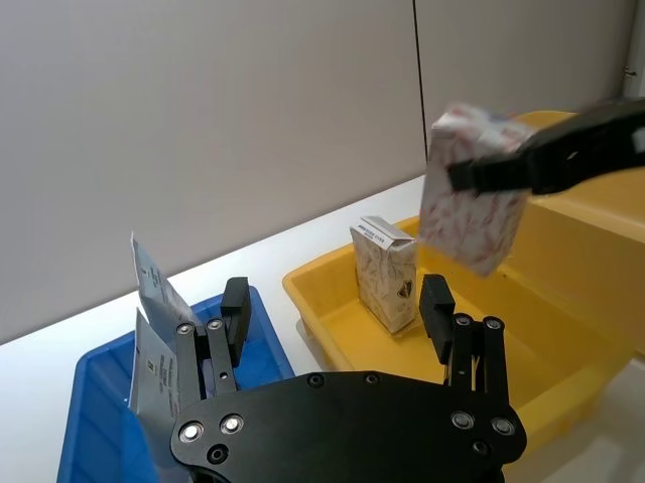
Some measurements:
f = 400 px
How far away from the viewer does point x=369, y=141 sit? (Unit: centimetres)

64.2

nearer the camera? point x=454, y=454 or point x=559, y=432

point x=454, y=454

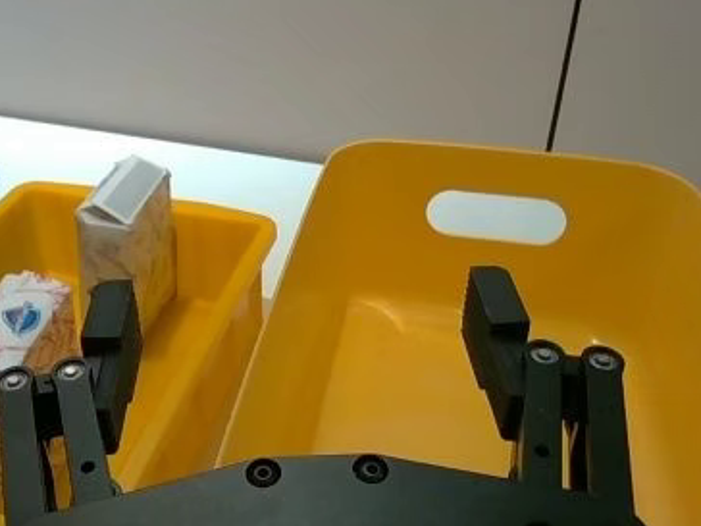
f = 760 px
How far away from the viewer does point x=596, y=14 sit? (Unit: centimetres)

55.1

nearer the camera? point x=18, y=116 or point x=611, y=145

point x=611, y=145

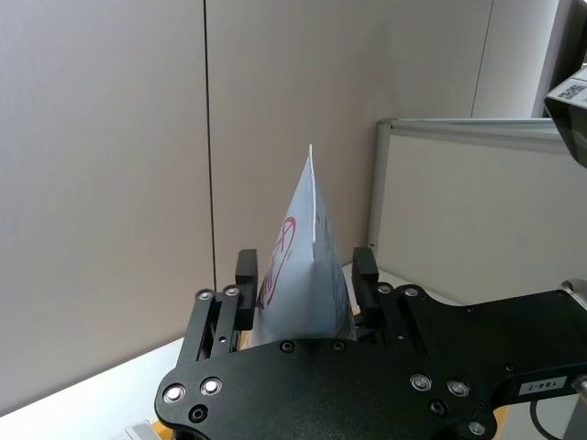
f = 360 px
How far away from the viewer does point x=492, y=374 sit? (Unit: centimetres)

15.3

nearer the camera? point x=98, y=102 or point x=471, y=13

point x=98, y=102

